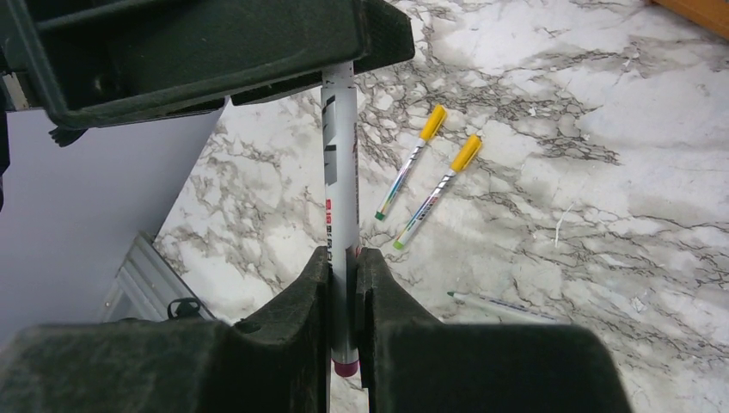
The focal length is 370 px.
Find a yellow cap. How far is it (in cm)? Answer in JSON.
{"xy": [469, 150], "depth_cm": 37.6}
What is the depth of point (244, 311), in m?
0.486
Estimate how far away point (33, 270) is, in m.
0.552
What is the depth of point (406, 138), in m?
0.427
